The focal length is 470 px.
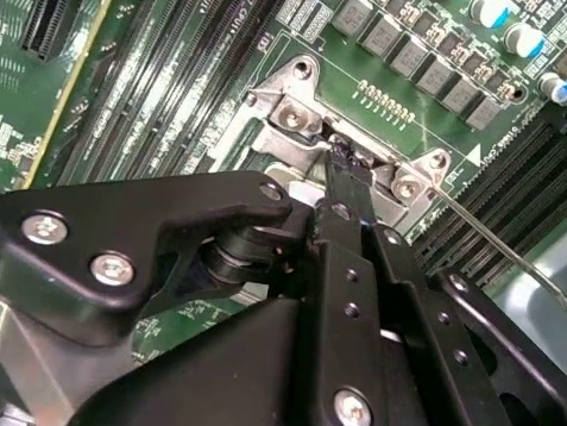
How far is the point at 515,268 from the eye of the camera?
0.183 meters

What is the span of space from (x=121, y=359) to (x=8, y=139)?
0.119 m

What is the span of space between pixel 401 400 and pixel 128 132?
11.7 centimetres

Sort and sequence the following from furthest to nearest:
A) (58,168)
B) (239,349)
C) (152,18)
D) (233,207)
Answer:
(58,168) → (152,18) → (233,207) → (239,349)

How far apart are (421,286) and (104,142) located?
0.109 metres

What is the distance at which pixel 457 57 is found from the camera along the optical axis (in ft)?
0.458

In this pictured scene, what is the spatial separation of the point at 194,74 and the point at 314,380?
0.106 m

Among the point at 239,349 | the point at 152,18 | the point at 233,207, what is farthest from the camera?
the point at 152,18

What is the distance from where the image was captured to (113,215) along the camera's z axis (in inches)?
3.17

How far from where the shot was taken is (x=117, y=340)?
7.0 centimetres

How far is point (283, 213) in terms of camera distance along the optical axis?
0.369 ft

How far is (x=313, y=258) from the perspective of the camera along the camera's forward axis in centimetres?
9.9

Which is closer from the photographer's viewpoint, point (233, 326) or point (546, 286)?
point (233, 326)

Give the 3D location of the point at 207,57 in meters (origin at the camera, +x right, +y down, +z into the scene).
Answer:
(-0.023, -0.046, 0.140)

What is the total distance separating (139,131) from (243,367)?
103mm

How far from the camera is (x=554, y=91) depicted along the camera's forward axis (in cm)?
13.7

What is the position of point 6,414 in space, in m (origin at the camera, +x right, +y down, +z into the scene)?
(-0.147, 0.107, 0.256)

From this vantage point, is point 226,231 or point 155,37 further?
point 155,37

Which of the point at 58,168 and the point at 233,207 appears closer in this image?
the point at 233,207

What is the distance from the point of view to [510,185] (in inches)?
6.41

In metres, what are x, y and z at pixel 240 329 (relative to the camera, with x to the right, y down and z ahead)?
(-0.007, 0.019, 0.077)

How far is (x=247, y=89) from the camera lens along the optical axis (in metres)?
0.146

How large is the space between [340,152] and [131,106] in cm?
6.7
